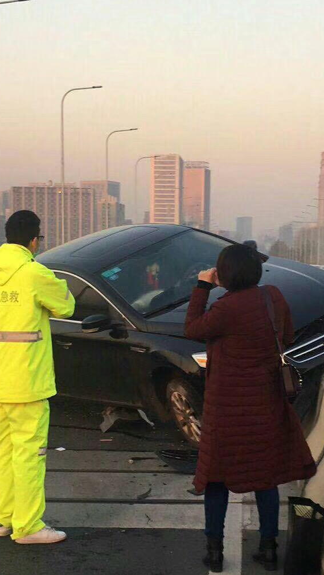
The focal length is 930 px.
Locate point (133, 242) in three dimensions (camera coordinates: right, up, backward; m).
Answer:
(-0.26, 0.42, -8.74)

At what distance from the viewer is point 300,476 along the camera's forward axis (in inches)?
189

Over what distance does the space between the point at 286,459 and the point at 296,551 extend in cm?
47

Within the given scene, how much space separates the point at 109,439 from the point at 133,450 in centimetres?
48

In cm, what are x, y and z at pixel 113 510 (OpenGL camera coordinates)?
(-32, -146, -599)

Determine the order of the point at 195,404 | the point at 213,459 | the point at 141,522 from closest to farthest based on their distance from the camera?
the point at 213,459, the point at 141,522, the point at 195,404

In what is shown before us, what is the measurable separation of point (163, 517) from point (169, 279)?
9.22 ft

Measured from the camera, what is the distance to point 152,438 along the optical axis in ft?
26.5

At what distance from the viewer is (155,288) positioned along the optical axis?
26.4 feet

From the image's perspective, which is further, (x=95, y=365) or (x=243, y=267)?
(x=95, y=365)

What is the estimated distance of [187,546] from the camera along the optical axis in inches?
208

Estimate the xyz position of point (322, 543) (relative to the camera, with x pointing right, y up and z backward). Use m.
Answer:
(0.83, -1.34, -4.74)

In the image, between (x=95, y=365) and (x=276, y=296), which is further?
(x=95, y=365)

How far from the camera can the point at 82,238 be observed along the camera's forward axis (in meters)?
9.79

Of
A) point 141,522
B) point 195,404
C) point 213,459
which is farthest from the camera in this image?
point 195,404

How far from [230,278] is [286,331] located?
46 cm

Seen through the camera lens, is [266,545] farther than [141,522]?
No

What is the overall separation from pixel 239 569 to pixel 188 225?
18.4 ft

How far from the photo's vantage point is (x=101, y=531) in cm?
558

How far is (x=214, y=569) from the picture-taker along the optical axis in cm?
483

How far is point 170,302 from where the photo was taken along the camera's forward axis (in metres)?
7.83

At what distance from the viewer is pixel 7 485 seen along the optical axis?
549 cm

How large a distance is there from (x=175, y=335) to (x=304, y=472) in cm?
257
